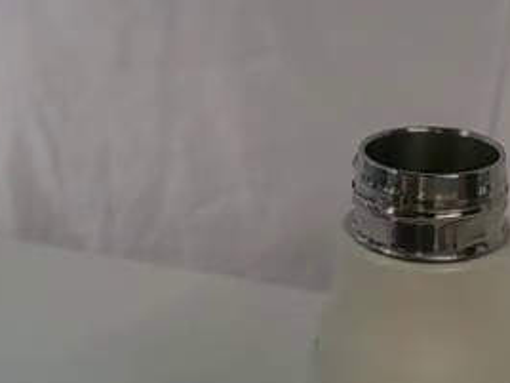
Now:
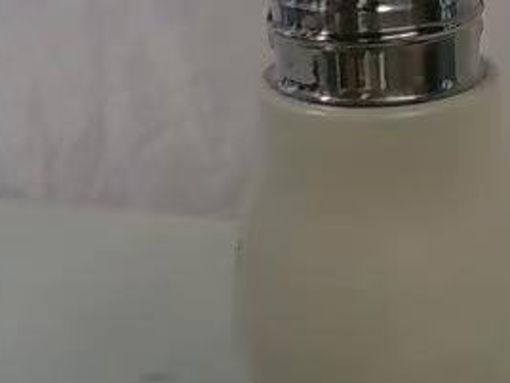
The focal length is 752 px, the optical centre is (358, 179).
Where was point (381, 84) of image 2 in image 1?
[432, 247]
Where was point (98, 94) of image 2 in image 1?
[159, 161]
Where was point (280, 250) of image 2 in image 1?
[359, 358]
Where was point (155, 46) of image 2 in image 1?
[215, 123]
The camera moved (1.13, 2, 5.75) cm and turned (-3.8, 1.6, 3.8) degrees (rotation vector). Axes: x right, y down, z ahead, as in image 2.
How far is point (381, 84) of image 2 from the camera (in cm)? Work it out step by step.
In image 1: (432, 247)
Lens distortion: small
Without the rotation = (432, 247) rotated by (3.8, -1.6, -3.8) degrees = (413, 193)
Disparity in y = 193 - 84 = 109 px
Pixels from centre = 193 - 179 = 14 px
Depth = (focal length * move down - pixels from centre * move ahead) / disparity = (752 * 2 - 14 * 5.75) / 109 = (1504 - 80.5) / 109 = 1423.5 / 109 = 13.1 cm
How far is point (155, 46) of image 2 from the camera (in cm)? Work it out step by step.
In image 1: (215, 123)
Lens distortion: small
Without the rotation = (215, 123) rotated by (3.8, -1.6, -3.8) degrees = (187, 83)
Disparity in y = 83 - 46 = 37 px
Pixels from centre = 83 - 179 = -96 px
Depth = (focal length * move down - pixels from centre * move ahead) / disparity = (752 * 2 - (-96) * 5.75) / 37 = (1504 - (-552)) / 37 = 2056 / 37 = 55.6 cm
